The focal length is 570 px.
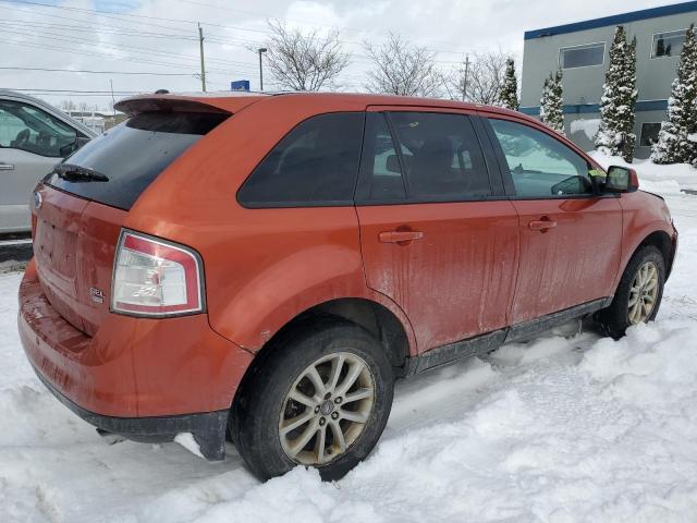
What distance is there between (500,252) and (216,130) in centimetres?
164

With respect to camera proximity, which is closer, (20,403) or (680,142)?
(20,403)

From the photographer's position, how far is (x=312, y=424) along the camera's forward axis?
98.0 inches

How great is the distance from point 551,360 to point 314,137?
243 centimetres

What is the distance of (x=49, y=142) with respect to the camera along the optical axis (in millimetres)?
6152

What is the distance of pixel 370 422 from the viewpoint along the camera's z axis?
2.66 metres

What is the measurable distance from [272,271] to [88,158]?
116 centimetres

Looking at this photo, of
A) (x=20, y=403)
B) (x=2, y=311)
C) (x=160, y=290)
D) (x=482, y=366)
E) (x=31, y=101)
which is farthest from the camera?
(x=31, y=101)

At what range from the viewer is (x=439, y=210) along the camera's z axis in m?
2.80

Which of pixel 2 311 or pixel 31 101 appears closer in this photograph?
pixel 2 311

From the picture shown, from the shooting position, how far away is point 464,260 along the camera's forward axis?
2.91m

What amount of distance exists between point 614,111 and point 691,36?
3.36 metres

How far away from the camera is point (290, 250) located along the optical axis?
7.49 feet

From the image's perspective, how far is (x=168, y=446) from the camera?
9.43 feet

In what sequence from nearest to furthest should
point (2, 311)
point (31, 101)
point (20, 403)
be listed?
point (20, 403) → point (2, 311) → point (31, 101)

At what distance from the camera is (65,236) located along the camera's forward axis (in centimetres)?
243

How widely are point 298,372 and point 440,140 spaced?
4.81 feet

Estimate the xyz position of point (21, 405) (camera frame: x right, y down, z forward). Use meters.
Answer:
(-1.76, 0.78, 3.06)

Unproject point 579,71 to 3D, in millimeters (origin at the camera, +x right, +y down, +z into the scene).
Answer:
(10405, -8544, 25562)

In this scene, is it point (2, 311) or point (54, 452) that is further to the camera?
point (2, 311)

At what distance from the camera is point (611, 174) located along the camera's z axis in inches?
149

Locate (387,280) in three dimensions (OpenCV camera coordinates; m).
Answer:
(0.18, 0.09, 2.60)

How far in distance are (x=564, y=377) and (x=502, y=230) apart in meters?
1.17
